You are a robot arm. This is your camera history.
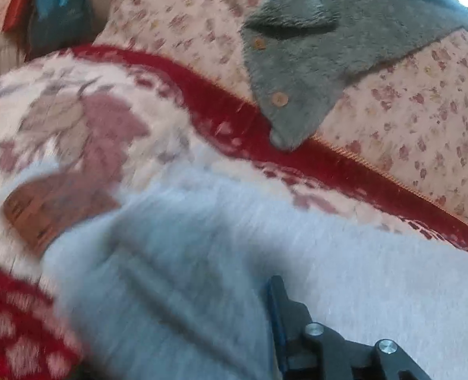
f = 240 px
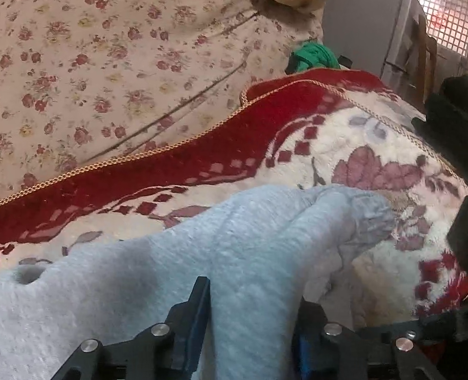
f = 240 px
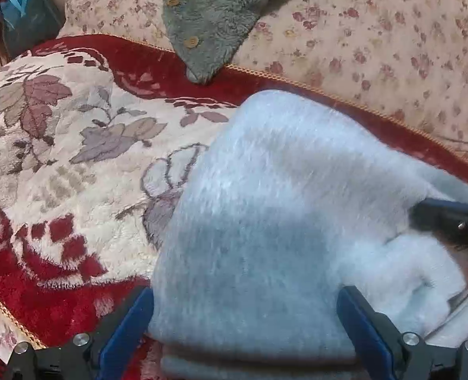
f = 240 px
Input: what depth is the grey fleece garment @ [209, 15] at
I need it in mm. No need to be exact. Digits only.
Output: 379
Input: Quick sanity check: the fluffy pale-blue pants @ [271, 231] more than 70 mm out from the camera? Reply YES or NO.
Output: YES.
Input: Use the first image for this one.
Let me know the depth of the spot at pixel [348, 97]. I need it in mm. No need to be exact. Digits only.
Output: 416
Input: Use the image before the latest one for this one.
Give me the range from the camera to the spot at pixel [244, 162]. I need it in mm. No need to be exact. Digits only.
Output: 418
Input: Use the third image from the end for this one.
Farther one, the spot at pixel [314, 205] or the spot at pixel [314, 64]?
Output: spot at pixel [314, 64]
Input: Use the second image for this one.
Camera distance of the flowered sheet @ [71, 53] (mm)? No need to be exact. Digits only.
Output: 310
